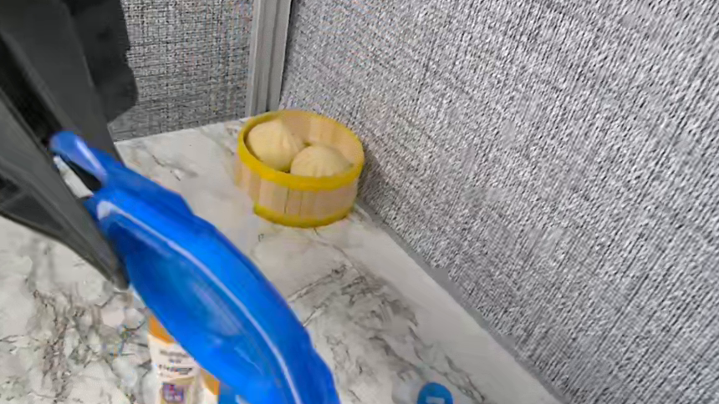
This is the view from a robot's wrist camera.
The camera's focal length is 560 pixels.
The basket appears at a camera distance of 67.5 cm.
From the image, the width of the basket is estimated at 15.0 cm.
